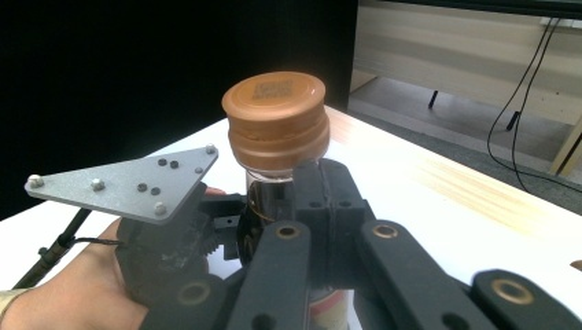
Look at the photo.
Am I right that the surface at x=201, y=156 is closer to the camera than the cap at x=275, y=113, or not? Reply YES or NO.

NO

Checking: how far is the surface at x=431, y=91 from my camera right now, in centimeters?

189.4 cm

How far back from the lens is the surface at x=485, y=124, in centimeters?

156.4 cm

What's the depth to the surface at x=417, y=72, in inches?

57.3 in

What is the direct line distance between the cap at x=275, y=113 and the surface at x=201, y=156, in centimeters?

5.7 cm

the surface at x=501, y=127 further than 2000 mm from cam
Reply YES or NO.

NO

